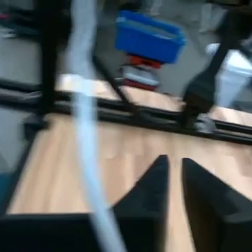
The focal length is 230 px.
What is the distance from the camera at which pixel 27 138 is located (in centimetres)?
49.6

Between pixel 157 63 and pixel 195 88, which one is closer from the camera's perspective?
pixel 195 88

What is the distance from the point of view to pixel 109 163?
48.6cm

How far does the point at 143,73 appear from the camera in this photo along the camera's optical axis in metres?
2.163

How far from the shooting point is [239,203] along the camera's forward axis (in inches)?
2.37

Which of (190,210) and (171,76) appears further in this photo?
(171,76)

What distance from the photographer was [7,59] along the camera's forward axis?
1.981 metres

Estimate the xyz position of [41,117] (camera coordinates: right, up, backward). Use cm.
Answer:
(-18.8, 2.0, -53.6)

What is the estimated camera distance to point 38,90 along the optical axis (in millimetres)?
521

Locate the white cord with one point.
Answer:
(90, 140)

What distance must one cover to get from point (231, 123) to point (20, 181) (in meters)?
0.584

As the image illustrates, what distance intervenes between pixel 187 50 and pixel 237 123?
286.5 centimetres

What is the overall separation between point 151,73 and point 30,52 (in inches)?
43.81

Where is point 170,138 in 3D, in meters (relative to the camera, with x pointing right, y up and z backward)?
(0.118, -0.034, -0.589)

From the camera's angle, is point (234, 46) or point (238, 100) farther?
point (238, 100)

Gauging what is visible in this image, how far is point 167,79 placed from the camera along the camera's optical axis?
242.5 cm

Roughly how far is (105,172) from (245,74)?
62.01 inches

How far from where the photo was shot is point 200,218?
74 millimetres
